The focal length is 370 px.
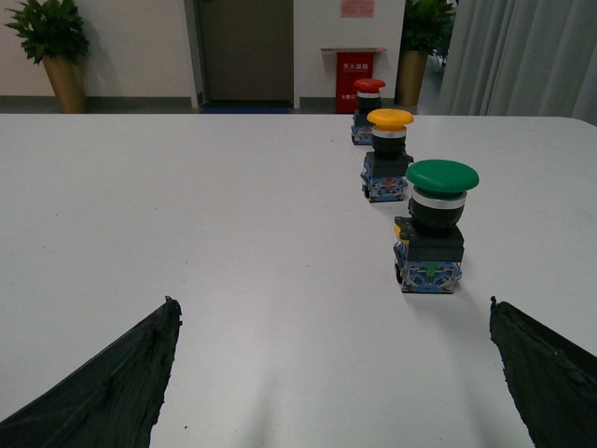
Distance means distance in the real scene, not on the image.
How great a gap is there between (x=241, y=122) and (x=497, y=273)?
1.424 feet

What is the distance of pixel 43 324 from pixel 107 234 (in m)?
0.10

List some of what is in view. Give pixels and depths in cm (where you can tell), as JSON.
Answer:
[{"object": "yellow button", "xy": [390, 139], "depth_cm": 31.1}, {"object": "green button", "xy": [437, 221], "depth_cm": 20.7}, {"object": "red button", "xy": [367, 107]}, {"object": "red box", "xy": [354, 77]}, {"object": "white counter", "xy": [204, 224], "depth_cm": 31.7}]

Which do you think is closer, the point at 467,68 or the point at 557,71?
the point at 557,71

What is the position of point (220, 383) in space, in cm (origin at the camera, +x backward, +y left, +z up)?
(-18.6, 4.0, -7.8)

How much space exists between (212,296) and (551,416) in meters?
0.20

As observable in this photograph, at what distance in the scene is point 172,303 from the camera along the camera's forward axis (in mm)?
97

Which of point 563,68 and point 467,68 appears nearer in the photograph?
point 563,68

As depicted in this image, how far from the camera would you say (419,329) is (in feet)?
0.71

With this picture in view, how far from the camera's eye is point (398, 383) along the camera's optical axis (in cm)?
18.6

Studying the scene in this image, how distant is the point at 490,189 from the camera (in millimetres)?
371

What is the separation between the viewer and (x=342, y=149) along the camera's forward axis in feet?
1.53

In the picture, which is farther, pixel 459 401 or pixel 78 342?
pixel 78 342

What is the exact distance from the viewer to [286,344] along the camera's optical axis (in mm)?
207

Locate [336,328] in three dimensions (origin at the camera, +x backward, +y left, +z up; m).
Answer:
(-0.217, -0.022, -0.058)

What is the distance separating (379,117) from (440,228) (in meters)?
0.13

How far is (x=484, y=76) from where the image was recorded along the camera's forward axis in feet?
4.79

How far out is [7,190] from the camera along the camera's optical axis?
1.231ft
